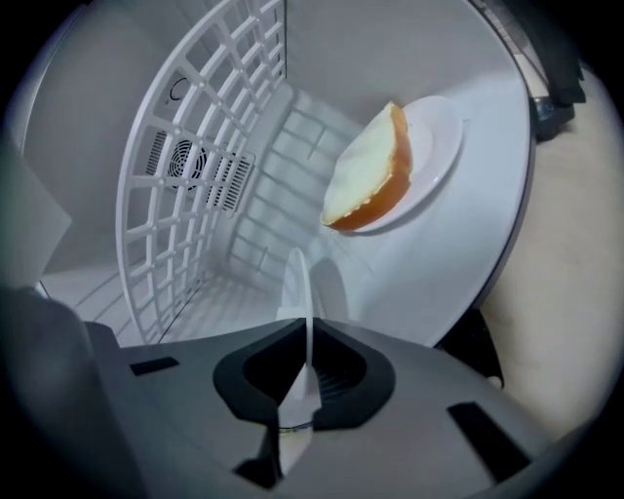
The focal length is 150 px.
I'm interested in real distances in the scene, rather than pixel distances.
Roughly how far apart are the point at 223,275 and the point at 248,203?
0.467ft

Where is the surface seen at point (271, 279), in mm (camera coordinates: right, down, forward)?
(-75, 58, 264)

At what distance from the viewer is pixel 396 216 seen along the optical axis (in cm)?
8.7

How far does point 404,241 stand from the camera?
0.088 meters

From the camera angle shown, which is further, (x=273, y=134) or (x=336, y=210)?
(x=273, y=134)

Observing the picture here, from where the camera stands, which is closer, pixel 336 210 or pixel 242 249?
pixel 336 210

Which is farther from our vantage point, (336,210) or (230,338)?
(336,210)

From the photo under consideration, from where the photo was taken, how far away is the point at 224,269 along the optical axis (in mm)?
248

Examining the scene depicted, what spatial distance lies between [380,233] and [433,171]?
0.058 metres

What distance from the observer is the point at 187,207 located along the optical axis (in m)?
0.198

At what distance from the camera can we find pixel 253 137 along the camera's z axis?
181mm

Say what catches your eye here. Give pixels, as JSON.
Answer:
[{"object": "white wire shelf", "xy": [204, 146]}]

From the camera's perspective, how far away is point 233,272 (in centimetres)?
25.1

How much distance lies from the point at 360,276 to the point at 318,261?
0.104 meters

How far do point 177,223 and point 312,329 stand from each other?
148mm

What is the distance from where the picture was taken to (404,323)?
7.0 cm

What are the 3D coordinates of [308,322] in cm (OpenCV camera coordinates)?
(-0.3, 5.3, 9.8)

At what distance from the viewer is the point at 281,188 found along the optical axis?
0.702 ft
